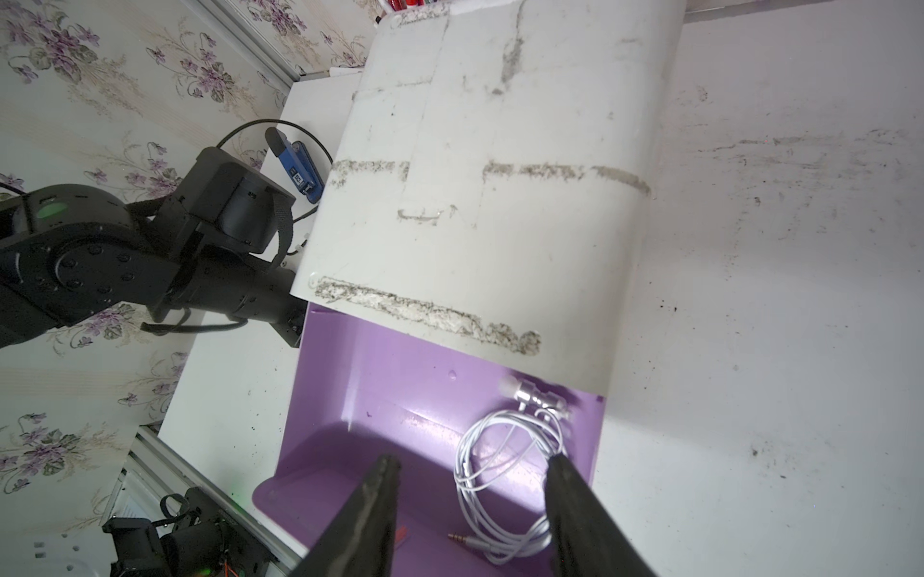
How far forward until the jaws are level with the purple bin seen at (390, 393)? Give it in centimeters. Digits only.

12.2

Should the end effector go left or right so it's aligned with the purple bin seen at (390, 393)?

left

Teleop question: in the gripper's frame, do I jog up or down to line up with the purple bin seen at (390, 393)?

down

